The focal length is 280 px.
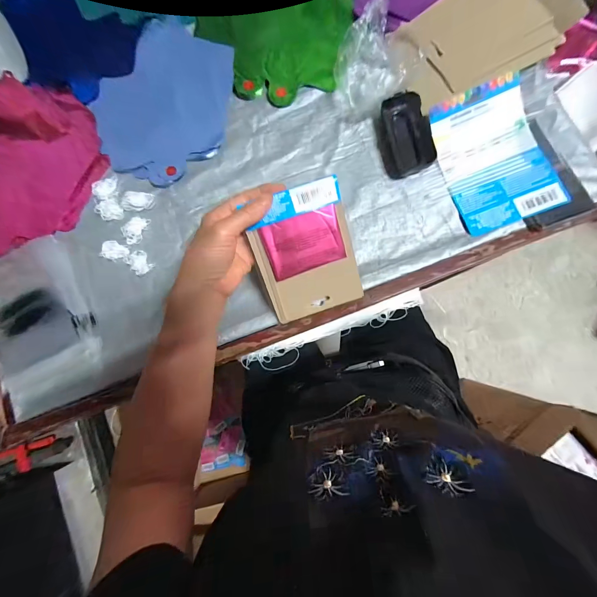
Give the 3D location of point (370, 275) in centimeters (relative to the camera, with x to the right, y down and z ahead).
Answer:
(9.5, -3.1, 37.4)

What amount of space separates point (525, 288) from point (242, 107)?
1111 mm

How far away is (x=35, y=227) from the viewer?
0.43m

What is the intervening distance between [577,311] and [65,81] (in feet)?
5.02

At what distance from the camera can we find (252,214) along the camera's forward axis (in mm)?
291

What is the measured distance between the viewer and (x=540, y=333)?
1.01 metres

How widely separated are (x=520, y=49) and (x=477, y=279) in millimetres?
777

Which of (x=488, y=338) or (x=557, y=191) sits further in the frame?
(x=488, y=338)

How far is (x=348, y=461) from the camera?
23.4cm

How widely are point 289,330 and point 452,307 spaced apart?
88.9 centimetres

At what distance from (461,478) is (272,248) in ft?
0.88

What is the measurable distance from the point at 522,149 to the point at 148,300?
0.54 m

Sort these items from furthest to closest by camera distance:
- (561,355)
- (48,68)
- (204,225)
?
(561,355)
(48,68)
(204,225)

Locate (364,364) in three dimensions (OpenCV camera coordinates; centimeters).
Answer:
(10.7, 10.7, 46.1)

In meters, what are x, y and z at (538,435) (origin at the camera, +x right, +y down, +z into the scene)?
(0.509, 0.292, 0.601)

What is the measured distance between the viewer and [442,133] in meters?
0.38

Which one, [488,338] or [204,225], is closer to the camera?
[204,225]

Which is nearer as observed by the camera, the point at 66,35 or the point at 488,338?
the point at 66,35

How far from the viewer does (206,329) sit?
0.31 m

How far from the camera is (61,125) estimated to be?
0.44 metres

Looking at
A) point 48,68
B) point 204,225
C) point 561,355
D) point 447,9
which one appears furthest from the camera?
point 561,355

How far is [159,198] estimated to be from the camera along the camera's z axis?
1.376 feet

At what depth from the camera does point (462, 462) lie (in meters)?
0.22
